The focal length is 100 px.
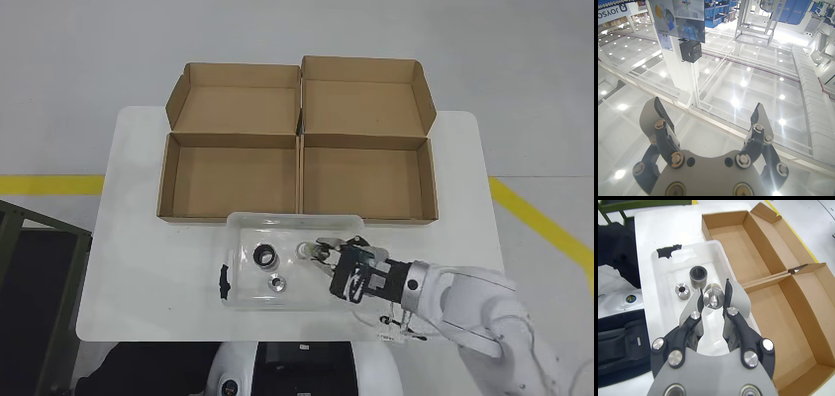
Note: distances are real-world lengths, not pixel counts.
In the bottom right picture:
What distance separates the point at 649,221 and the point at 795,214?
7.825 feet

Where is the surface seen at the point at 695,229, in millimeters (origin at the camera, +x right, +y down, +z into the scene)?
(-94, -301, 411)

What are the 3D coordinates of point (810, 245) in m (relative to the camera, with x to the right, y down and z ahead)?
(1.433, -0.794, 1.350)

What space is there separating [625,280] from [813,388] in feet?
4.248

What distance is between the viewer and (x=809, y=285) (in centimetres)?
34.1

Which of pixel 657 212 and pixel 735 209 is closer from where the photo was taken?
pixel 657 212

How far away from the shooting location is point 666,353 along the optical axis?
0.230ft

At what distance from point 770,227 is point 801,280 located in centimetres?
29.9

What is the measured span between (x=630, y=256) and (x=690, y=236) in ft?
0.851

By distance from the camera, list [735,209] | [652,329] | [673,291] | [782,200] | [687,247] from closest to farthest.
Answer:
[687,247], [652,329], [673,291], [735,209], [782,200]

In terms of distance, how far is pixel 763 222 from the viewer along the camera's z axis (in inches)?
16.75

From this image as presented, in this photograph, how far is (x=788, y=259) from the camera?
1.178 feet

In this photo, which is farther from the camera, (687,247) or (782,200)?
(782,200)

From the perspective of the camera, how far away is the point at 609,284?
2.707 feet

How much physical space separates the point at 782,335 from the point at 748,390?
357 millimetres

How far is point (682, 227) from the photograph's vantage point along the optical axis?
0.405 metres

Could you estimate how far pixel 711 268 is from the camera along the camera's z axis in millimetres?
367

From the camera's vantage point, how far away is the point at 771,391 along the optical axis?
0.048 m

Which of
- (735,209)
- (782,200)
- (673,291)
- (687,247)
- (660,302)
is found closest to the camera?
(660,302)

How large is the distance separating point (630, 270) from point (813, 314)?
75.6 cm

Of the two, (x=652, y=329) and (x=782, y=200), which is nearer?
(x=652, y=329)

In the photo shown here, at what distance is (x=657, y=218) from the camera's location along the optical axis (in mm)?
405

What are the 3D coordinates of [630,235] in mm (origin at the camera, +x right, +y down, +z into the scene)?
(-347, -248, 367)
